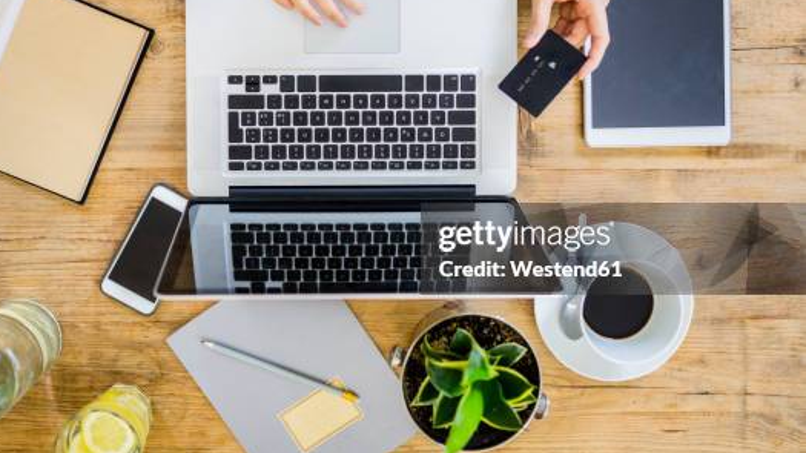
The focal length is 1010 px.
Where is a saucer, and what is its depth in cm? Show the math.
Location: (581, 349)
Edges: (568, 367), (673, 247)
Span in the image = √((673 − 568)² + (367 − 247)²) = 159 px
Real span ≈ 16.9 cm
Distance from the camera = focal length × real span ÷ span in the image = 1010 × 16.9 ÷ 159 = 107.4 cm
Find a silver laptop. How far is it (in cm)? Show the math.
Location: (344, 135)
Edges: (157, 289), (513, 34)
Span in the image = √((513 − 157)² + (289 − 34)²) = 438 px
Real span ≈ 46.7 cm
Distance from the camera = focal length × real span ÷ span in the image = 1010 × 46.7 ÷ 438 = 107.7 cm
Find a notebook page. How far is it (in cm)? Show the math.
Location: (56, 92)
Edges: (22, 178), (89, 8)
Span in the image = √((89 − 22)² + (178 − 8)²) = 183 px
Real span ≈ 19.8 cm
Distance from the camera = focal length × real span ÷ span in the image = 1010 × 19.8 ÷ 183 = 109.3 cm
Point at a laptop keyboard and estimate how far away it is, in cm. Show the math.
Location: (353, 122)
Edges: (227, 125), (476, 122)
Span in the image = √((476 − 227)² + (125 − 122)²) = 249 px
Real span ≈ 26.5 cm
Distance from the camera = focal length × real span ÷ span in the image = 1010 × 26.5 ÷ 249 = 107.5 cm
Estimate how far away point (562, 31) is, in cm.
109.0
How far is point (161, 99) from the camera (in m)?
1.098
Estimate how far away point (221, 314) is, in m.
1.092
